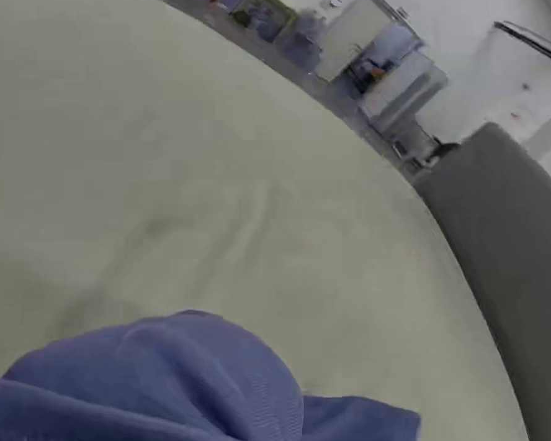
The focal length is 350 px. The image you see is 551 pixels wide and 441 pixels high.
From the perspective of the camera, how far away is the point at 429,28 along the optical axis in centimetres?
650.6

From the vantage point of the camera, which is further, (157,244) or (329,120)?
(329,120)

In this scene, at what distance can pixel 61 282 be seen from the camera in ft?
0.797

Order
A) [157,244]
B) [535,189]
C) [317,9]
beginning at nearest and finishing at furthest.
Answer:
[157,244] → [535,189] → [317,9]

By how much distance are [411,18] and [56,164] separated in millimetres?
7981

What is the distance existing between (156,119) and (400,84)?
7.093 metres

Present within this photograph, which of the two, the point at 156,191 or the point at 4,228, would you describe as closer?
the point at 4,228

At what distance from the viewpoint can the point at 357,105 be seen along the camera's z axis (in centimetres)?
761.8

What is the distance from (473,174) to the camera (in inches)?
52.44

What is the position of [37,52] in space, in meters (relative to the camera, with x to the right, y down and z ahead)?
(-0.352, -0.285, 0.436)

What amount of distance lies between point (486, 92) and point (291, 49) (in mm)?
4906

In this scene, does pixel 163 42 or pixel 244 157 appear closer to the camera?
pixel 244 157

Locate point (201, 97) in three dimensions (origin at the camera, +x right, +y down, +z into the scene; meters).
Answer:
(-0.142, -0.252, 0.681)

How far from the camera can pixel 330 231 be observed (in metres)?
0.651

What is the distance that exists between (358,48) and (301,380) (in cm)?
766.9

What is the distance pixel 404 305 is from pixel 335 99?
631.0 centimetres

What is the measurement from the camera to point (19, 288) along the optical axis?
8.48 inches

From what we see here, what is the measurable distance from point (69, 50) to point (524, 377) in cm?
133.9

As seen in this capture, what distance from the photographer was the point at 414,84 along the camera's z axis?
627.2 centimetres

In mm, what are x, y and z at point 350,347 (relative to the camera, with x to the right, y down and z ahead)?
(106, 170, 454)

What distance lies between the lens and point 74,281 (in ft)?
0.830

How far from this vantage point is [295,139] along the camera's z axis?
2.919ft

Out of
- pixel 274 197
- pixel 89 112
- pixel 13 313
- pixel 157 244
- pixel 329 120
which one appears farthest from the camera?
pixel 329 120
